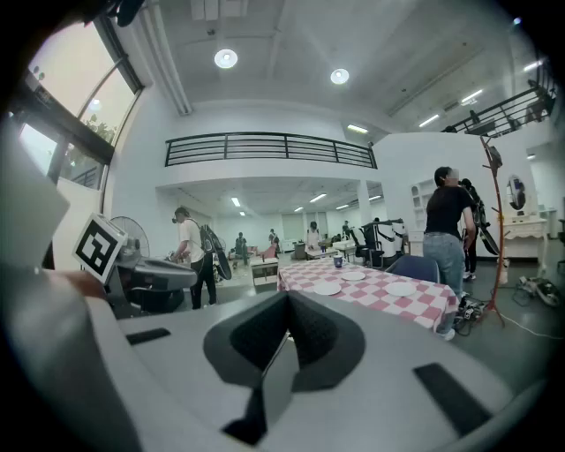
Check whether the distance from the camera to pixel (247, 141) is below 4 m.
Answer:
yes
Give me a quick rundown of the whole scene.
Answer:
It's a large white indoor space with a high ceiling, a railed balcony and big windows on the left. Several people are standing around, and there's a table with a checkered cloth in the middle. The gripper fills the foreground.
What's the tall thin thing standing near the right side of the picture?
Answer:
It looks like a reddish-brown coat stand.
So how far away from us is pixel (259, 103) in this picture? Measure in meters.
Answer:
roughly 3.03 m
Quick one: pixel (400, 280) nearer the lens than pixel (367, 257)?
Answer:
yes
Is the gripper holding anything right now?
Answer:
Nothing that I can see.
